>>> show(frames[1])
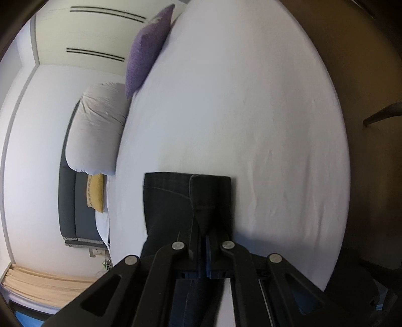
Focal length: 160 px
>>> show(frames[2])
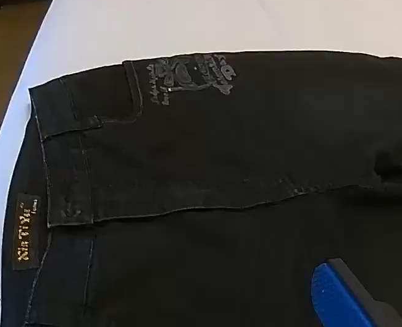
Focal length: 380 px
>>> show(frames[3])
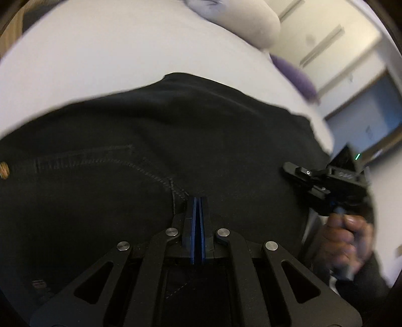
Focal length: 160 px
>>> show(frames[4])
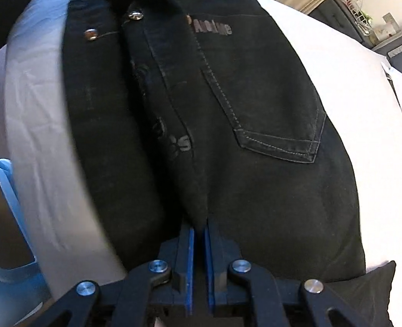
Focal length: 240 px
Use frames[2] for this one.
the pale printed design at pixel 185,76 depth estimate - 47.7 cm
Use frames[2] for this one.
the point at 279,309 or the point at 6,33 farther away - the point at 6,33
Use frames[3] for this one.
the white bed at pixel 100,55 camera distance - 14.5 cm
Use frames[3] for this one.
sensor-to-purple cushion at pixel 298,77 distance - 73.8 cm
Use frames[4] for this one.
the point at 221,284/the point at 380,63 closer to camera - the point at 221,284
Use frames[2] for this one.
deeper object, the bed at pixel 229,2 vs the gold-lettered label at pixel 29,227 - the bed
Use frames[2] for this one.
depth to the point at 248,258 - 31.3 cm
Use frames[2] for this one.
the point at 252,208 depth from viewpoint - 34.9 cm
